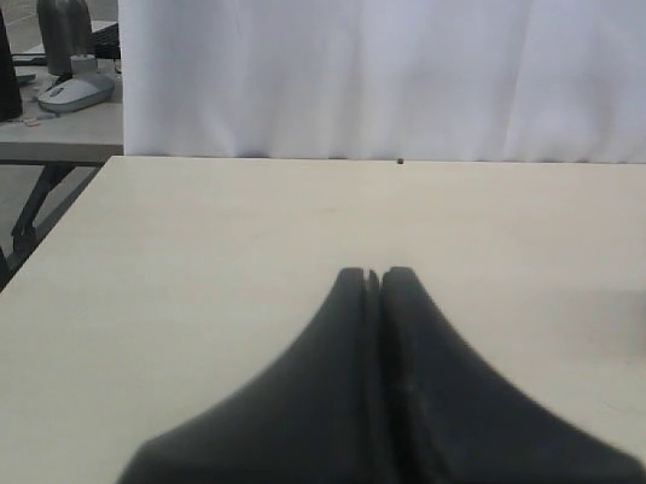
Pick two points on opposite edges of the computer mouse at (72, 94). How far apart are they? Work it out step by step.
Actual size: about 11.6 cm
Endpoints: (39, 106), (114, 81)
Size in pixels = sqrt((114 - 39)^2 + (106 - 81)^2) = 79 px
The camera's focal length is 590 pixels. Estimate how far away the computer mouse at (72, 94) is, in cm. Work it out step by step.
Distance = focal length * actual size / size in pixels = 590 * 11.6 / 79 = 86.6 cm
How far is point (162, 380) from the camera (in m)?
0.377
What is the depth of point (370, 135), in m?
0.676
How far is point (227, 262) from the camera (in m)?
0.494
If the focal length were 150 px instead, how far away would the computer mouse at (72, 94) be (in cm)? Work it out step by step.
Distance = focal length * actual size / size in pixels = 150 * 11.6 / 79 = 22.0 cm
